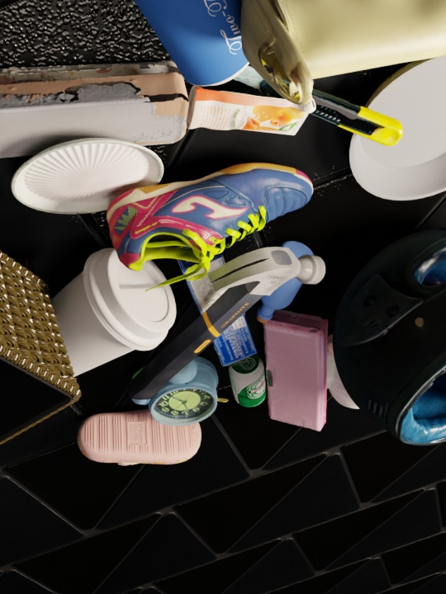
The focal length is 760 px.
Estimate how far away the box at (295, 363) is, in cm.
113.5
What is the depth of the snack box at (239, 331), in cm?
99.5
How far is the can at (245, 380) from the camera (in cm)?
116.0
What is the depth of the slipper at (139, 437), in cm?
119.9
